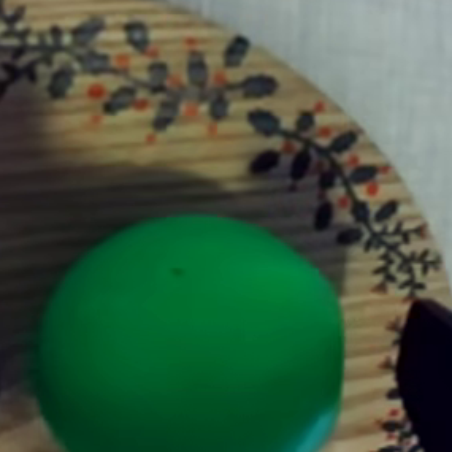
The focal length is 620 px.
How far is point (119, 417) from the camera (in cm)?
10.8
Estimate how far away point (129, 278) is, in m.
0.115
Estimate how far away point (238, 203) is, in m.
0.156
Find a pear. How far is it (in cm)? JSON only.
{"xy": [192, 351], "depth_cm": 10.7}
